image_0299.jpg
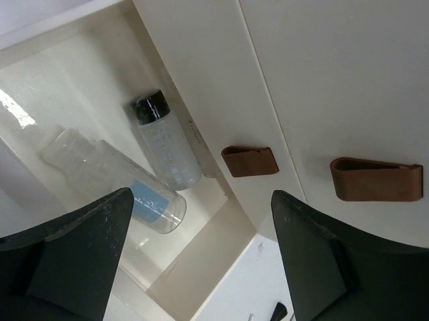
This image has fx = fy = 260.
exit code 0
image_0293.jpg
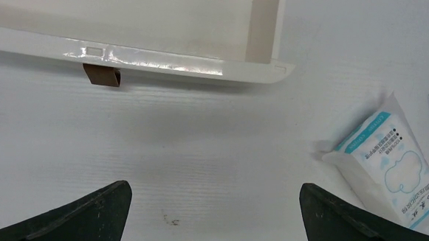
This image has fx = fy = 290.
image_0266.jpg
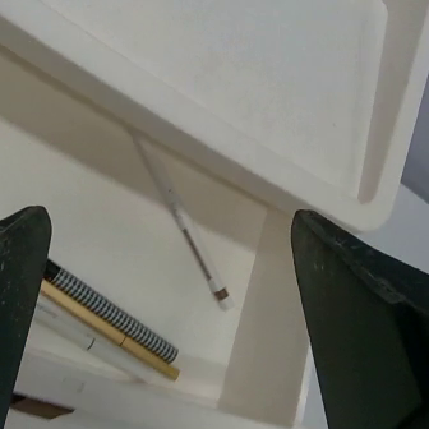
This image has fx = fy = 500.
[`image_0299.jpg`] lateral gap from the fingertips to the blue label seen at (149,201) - left 0.046 m
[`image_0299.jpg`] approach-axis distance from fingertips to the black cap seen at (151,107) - 0.092 m
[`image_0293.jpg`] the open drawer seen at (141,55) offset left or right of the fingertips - left 0.049 m
